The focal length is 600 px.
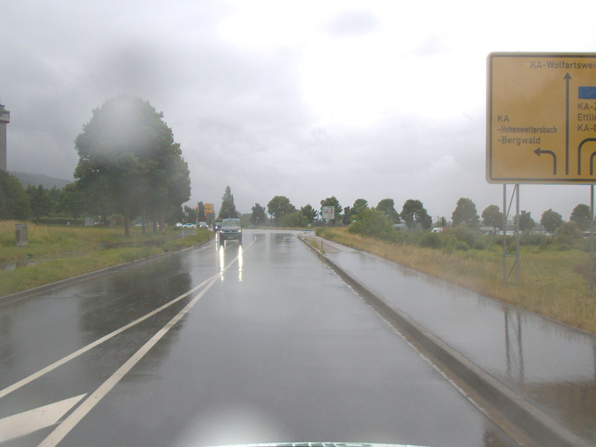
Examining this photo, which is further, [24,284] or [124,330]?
[24,284]

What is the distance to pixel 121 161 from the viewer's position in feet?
156

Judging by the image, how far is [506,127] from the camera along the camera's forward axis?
42.8ft

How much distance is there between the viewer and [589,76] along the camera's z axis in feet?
42.5

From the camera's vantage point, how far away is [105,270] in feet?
64.9

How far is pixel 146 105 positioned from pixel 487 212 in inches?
1640

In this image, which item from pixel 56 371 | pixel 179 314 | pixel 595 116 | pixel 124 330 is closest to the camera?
pixel 56 371

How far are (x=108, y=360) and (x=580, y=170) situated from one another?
10641 millimetres

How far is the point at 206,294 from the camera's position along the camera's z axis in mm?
12690

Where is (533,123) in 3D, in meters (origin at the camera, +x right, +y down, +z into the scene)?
(5.07, -2.06, 13.00)

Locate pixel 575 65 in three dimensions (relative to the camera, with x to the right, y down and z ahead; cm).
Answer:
(596, -323, 1297)

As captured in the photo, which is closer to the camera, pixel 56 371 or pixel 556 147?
pixel 56 371

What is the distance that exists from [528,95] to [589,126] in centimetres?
144

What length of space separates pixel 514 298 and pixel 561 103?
491cm

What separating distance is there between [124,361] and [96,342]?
147 cm

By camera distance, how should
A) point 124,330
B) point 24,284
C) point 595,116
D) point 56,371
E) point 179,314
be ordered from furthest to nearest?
point 24,284 → point 595,116 → point 179,314 → point 124,330 → point 56,371

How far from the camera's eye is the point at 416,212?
13.5m

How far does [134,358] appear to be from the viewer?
6.72 m

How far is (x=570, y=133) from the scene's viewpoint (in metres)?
13.0

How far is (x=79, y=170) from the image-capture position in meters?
50.3

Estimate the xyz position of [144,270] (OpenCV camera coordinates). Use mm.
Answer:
(-6698, 1938, 26154)

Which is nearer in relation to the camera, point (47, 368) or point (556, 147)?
point (47, 368)

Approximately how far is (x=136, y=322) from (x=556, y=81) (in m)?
9.89
